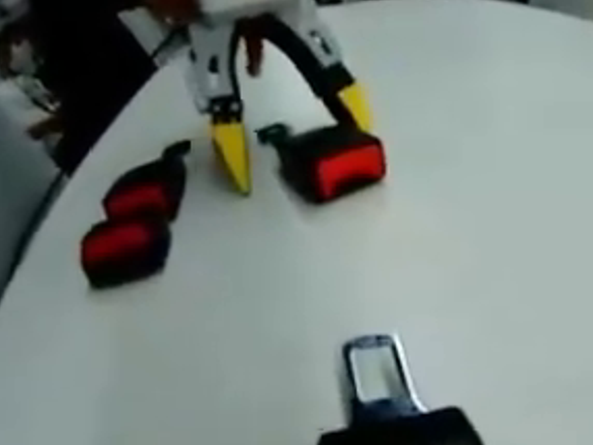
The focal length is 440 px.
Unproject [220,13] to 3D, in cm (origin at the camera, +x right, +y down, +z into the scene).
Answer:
(-5.5, -14.2, 27.1)

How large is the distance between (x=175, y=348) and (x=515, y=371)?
0.486 feet

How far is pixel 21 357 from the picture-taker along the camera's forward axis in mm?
212

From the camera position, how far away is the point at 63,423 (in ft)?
0.55

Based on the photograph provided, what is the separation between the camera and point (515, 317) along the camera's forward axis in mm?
166

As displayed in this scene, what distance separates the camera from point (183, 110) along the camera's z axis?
54.8cm

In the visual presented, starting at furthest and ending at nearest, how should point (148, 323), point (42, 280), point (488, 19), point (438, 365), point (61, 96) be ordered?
1. point (61, 96)
2. point (488, 19)
3. point (42, 280)
4. point (148, 323)
5. point (438, 365)

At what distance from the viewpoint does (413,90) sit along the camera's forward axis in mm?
450

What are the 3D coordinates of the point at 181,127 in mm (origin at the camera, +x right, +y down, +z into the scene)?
(-132, -111, 482)

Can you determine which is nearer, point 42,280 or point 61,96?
point 42,280

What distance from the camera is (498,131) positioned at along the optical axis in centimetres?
33.0

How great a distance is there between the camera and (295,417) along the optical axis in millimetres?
149

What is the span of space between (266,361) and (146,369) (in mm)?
59

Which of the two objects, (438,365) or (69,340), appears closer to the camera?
(438,365)

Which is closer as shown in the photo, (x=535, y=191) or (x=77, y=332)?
(x=77, y=332)

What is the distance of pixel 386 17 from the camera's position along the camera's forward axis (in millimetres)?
1012

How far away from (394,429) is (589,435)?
0.08 m

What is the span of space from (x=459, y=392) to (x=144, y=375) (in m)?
0.14

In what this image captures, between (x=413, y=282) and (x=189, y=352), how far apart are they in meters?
0.11

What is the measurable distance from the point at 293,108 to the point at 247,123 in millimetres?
51

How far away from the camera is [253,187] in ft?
1.02

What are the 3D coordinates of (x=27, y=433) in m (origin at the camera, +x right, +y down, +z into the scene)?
(-0.135, 0.091, 0.165)

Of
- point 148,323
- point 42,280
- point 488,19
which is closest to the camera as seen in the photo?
point 148,323
